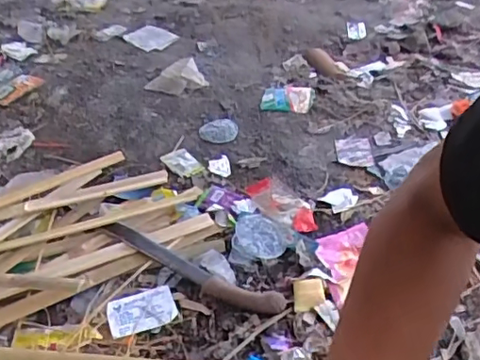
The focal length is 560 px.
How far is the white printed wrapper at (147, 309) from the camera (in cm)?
92.3
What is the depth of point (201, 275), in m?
0.948
